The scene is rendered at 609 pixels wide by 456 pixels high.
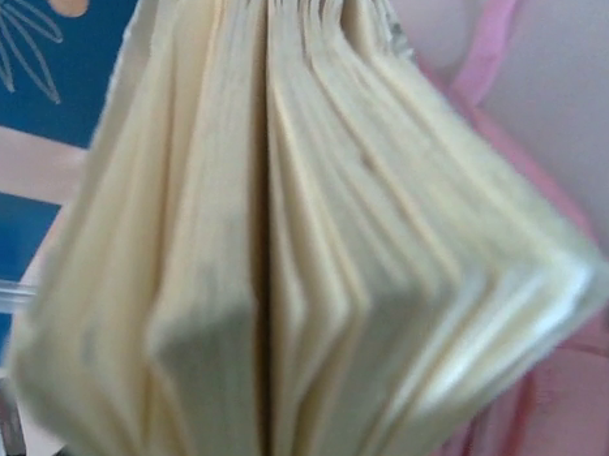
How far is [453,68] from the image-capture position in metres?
0.38

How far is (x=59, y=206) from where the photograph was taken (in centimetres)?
70.3

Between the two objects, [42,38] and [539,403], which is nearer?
[539,403]

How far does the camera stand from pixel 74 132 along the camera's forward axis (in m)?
0.60

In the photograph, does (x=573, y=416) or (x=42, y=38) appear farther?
(x=42, y=38)

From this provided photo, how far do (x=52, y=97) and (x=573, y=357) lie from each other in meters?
0.54

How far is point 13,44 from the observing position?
0.49 metres

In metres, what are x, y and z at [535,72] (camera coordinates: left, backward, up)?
(-0.141, -0.331, 0.095)

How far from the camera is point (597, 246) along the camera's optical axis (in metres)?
0.28

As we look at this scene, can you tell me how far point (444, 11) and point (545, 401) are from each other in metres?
0.28

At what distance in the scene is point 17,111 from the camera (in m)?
0.55

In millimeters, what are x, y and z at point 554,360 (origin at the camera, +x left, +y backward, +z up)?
(-135, -283, -72)

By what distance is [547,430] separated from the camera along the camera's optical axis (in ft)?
0.89

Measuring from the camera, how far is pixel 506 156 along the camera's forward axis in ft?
1.09

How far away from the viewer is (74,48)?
0.51 meters

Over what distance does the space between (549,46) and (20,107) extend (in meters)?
0.51

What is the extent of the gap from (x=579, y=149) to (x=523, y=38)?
88 millimetres

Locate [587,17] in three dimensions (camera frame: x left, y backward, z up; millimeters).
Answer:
(-162, -313, 120)

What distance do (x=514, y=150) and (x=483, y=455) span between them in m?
0.18

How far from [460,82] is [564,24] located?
69mm
